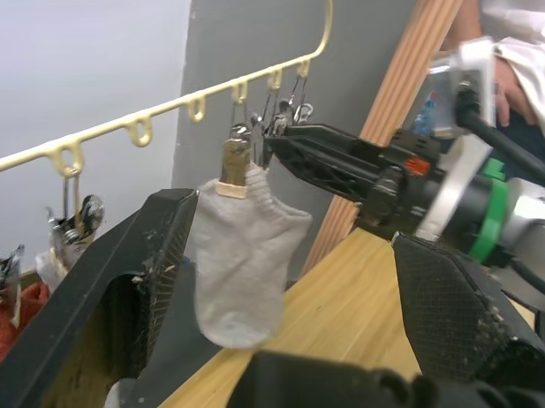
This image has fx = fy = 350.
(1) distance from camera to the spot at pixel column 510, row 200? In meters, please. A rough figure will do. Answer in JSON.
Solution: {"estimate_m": 0.18}
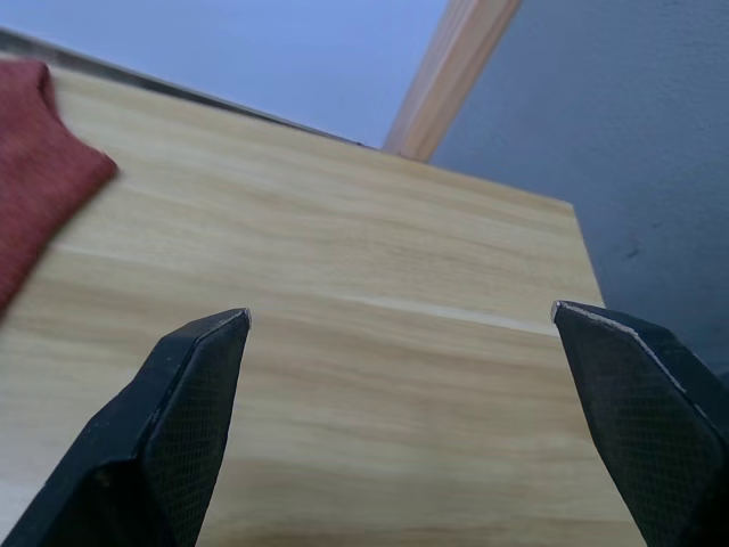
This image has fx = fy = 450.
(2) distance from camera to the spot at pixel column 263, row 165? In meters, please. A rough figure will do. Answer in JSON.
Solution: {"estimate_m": 0.24}
